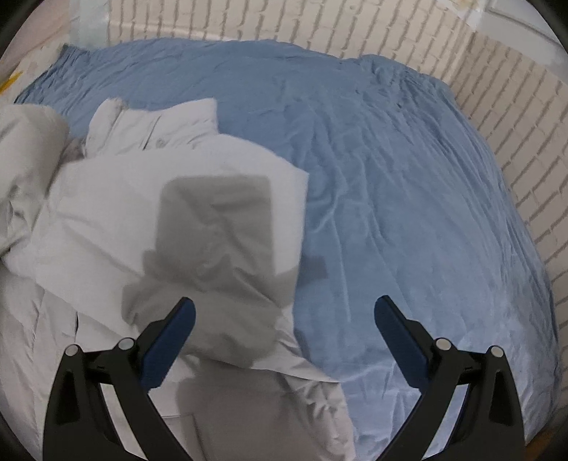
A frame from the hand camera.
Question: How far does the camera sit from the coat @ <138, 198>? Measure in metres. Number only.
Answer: 0.149

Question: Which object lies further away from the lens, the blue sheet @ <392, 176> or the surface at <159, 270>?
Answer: blue sheet @ <392, 176>

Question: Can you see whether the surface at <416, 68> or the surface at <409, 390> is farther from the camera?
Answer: surface at <416, 68>

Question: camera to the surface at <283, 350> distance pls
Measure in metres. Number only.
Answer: 0.132

